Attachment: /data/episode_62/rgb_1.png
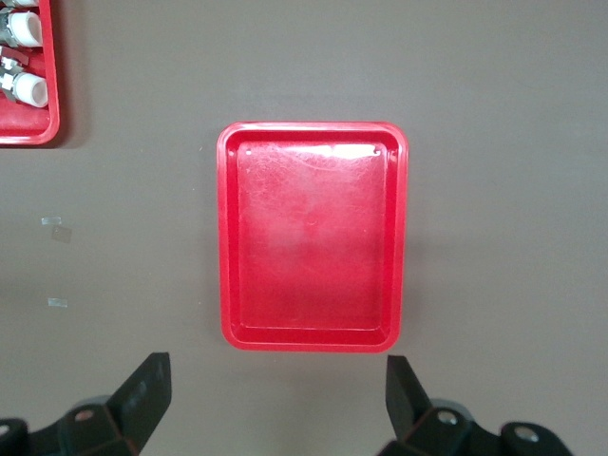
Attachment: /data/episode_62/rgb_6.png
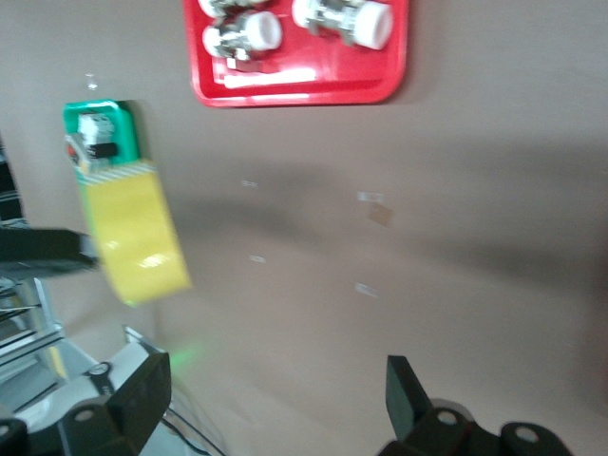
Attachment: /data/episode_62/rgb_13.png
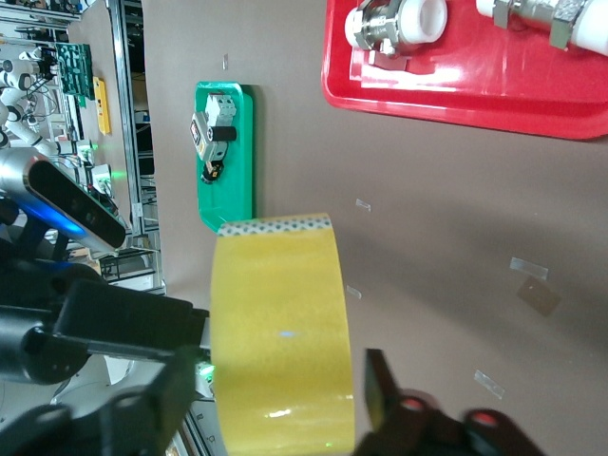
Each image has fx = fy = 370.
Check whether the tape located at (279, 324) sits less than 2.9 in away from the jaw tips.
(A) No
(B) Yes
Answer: B
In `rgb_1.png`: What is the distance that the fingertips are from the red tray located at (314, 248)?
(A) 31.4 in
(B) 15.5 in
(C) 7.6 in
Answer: B
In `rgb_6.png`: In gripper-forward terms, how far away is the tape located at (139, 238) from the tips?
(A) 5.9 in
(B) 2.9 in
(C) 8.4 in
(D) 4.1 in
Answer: A
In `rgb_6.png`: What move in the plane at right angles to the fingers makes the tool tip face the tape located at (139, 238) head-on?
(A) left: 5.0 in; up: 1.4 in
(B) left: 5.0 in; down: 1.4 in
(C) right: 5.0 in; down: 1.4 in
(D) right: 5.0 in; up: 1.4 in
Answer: A
